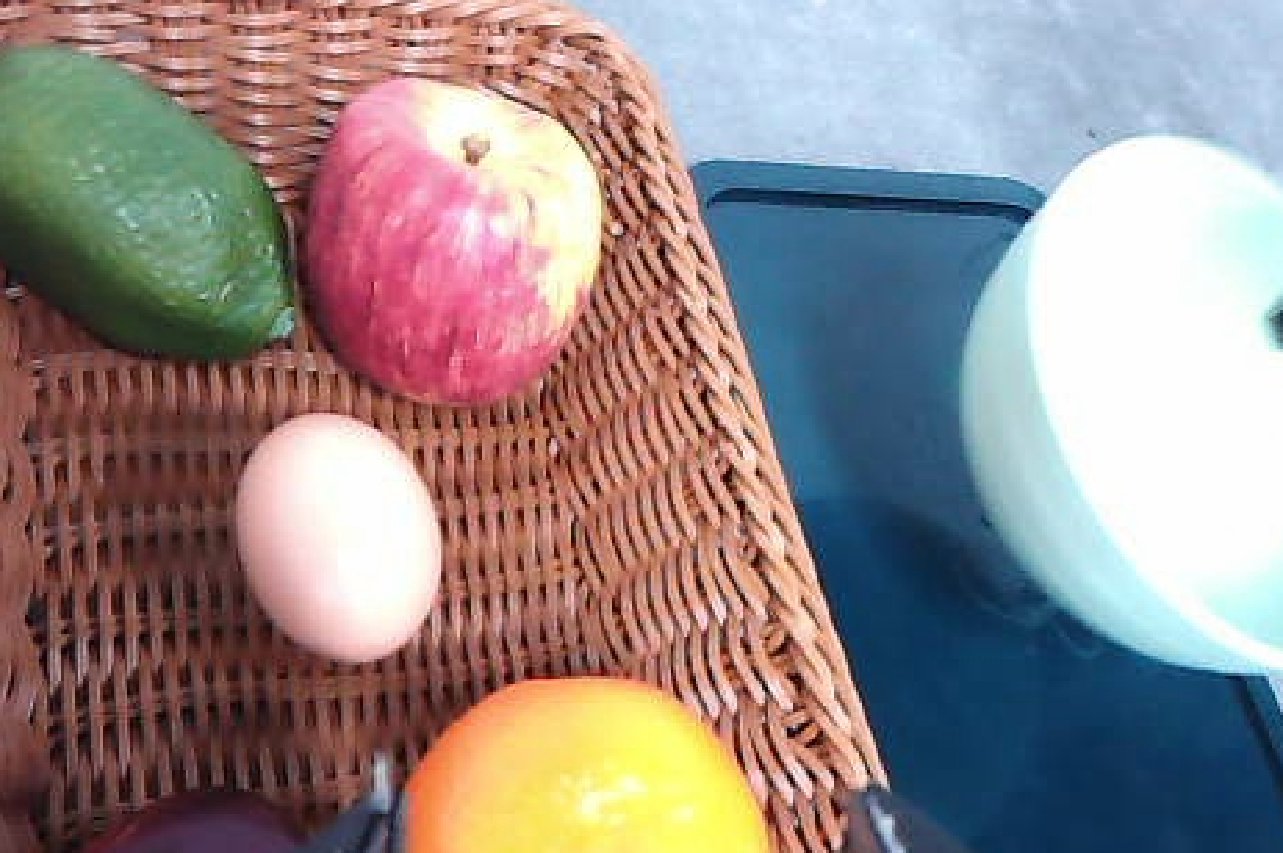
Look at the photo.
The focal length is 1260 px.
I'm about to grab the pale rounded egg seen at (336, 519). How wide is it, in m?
0.043 m
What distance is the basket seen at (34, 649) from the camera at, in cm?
27.0 cm
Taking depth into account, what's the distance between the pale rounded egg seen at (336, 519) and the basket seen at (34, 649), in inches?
2.8 in
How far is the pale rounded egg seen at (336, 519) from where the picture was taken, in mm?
268 mm
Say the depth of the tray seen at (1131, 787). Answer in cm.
37.0 cm
